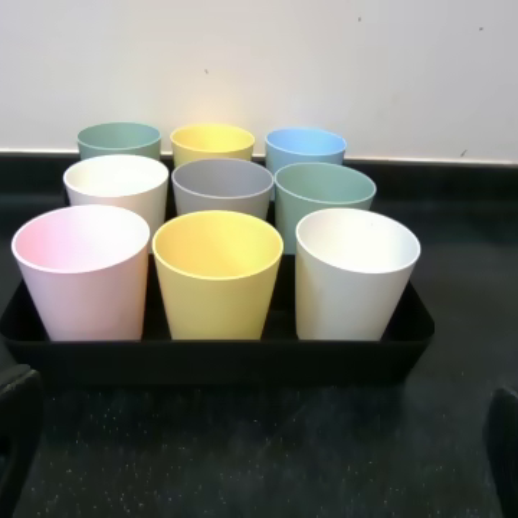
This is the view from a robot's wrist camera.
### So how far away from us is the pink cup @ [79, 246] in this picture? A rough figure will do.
It's 296 mm away.

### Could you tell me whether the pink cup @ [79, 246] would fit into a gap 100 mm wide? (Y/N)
Y

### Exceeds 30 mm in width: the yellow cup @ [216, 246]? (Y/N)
Y

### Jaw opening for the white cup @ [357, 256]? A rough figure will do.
My estimate is 64 mm.

